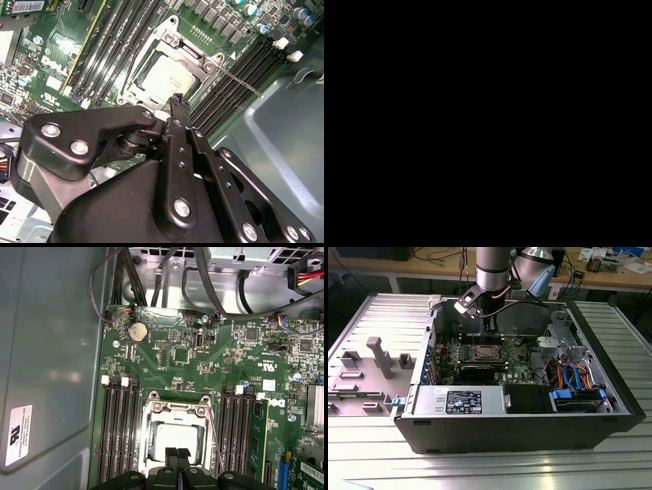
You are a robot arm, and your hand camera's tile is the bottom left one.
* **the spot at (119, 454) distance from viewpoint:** 213 millimeters
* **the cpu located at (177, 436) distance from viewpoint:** 206 millimeters
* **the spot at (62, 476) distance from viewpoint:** 171 millimeters
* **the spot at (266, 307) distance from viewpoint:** 229 millimeters
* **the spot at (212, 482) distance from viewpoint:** 94 millimeters
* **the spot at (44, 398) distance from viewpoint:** 131 millimeters
